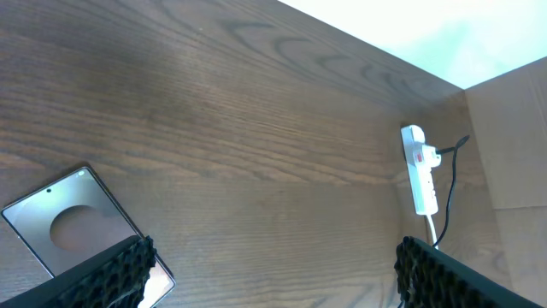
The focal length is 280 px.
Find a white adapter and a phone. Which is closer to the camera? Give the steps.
White adapter: pixel (422, 156), depth ≈ 59.9 cm
Phone: pixel (69, 221), depth ≈ 27.2 cm
Comparison: 27.2 < 59.9
Closer: phone
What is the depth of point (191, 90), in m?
0.386
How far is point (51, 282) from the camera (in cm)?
6.3
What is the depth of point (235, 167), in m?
0.396
